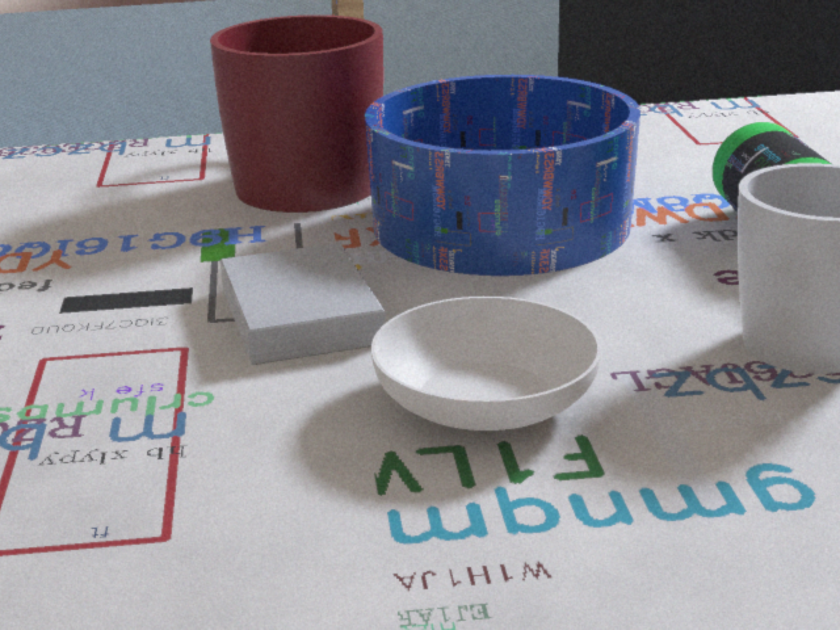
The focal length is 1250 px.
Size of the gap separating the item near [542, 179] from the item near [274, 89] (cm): 1.0
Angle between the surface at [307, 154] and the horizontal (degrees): 85
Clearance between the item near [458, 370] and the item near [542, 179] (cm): 7.3
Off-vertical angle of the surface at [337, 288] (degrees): 90
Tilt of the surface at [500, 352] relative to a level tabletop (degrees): 31
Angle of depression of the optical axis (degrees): 26
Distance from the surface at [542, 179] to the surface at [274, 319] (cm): 13.8
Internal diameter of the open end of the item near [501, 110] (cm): 12.1
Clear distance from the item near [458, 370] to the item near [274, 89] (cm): 17.2
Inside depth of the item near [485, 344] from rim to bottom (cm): 2.1
